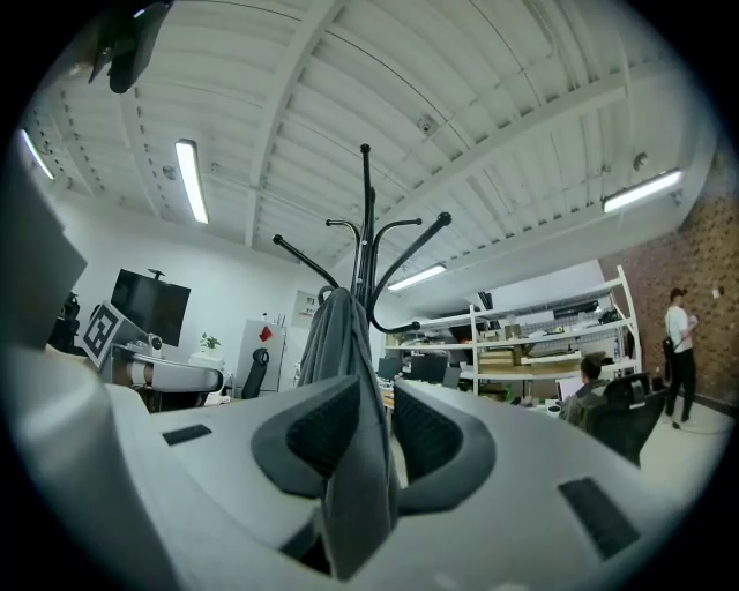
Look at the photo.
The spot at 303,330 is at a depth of 9.1 ft.
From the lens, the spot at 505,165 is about 3.9 ft away.
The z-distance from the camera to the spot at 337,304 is 0.7 ft.
